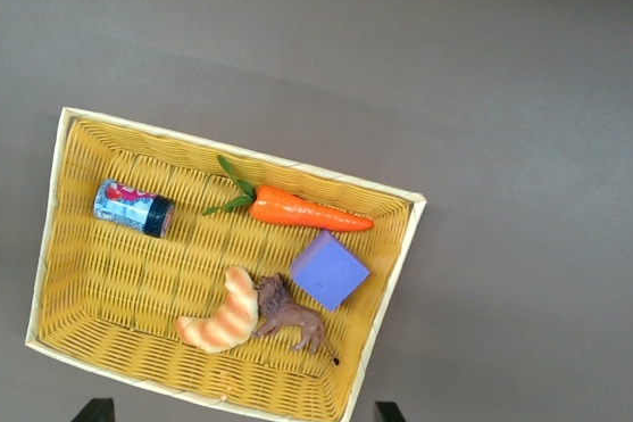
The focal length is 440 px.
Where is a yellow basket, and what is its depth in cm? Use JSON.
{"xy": [114, 286], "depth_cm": 54.9}
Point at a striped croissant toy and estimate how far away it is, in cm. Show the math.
Pixel: (227, 329)
Opposite edges: (194, 346), (254, 287)
Apparent size = √((254 - 194)² + (346 - 287)²) = 84 px
Physical size ≈ 10.2 cm
Distance = focal length · physical size / apparent size = 440 · 10.2 / 84 = 53.4 cm
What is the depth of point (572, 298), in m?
0.533
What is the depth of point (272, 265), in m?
0.535
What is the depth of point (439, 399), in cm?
56.3
